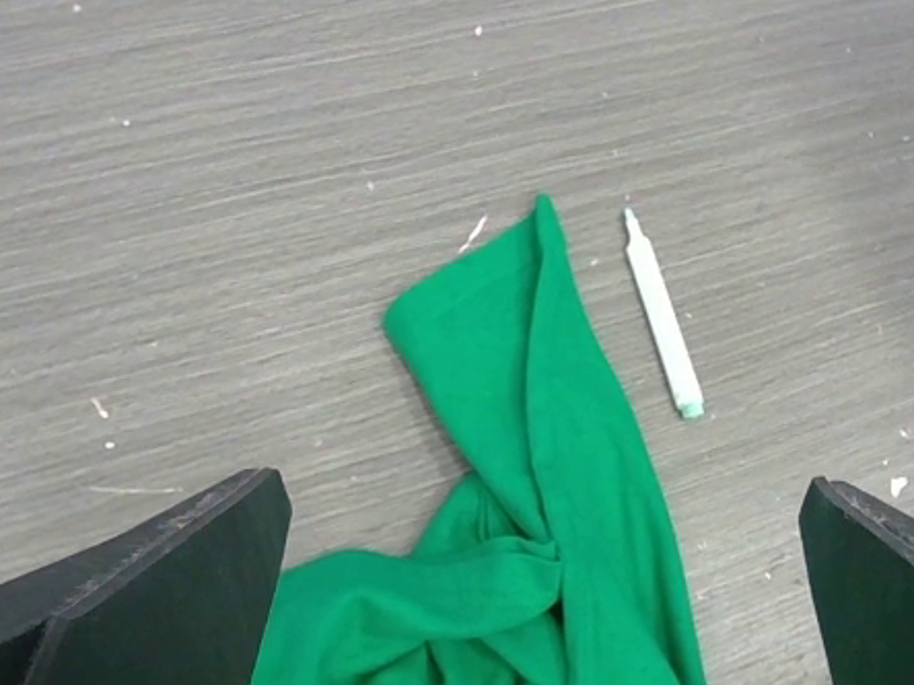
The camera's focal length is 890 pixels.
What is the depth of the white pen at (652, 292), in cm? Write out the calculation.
Physical span ≈ 11.1 cm
Opposite edges: (625, 211), (694, 416)
Span in pixels = √((694 - 625)² + (416 - 211)²) = 216 px
Depth = focal length × physical span / span in pixels = 890 × 11.1 / 216 = 45.7 cm
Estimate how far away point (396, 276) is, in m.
0.42
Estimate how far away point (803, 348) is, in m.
0.45
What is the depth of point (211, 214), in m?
0.42
